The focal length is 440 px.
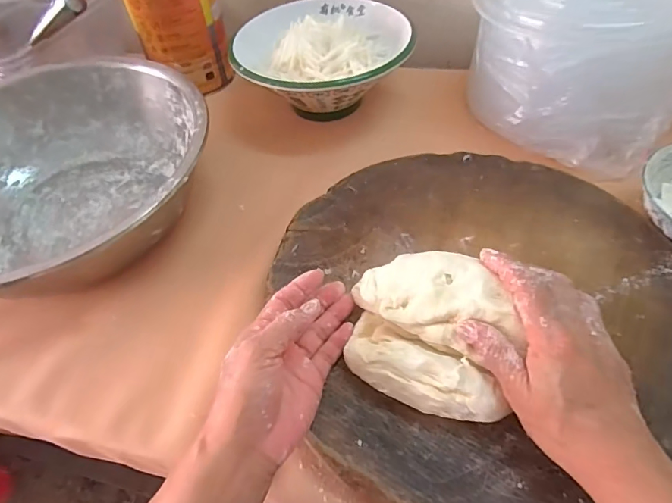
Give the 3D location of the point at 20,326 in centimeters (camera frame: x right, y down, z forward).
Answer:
(-31.8, 7.5, 43.2)

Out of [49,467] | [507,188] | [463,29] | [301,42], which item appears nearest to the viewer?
[507,188]

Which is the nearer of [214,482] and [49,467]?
[214,482]

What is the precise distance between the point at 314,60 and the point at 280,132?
10.8 cm

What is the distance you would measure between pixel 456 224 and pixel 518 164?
11.1 cm

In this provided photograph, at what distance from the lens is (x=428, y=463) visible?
0.997ft

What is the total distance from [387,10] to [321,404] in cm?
49.3

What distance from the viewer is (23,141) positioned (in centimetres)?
55.7

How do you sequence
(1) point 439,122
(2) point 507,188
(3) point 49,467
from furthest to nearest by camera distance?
1. (3) point 49,467
2. (1) point 439,122
3. (2) point 507,188

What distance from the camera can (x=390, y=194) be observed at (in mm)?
458

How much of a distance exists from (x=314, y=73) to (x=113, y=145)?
0.954ft

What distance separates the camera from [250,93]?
0.636 meters

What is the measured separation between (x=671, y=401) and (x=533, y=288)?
0.455ft

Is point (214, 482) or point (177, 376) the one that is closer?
point (214, 482)

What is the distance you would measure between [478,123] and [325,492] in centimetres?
46.3

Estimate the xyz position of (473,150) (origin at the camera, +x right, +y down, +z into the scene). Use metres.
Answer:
(0.171, -0.127, 0.554)

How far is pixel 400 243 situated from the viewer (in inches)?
16.48

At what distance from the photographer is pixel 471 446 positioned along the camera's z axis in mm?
310

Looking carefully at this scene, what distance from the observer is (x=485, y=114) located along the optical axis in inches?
22.04

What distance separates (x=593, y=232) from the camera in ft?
1.348

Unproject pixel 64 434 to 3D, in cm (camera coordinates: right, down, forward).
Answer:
(-23.4, 15.7, 37.6)

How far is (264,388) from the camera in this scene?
0.906 feet

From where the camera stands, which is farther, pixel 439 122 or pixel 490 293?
pixel 439 122
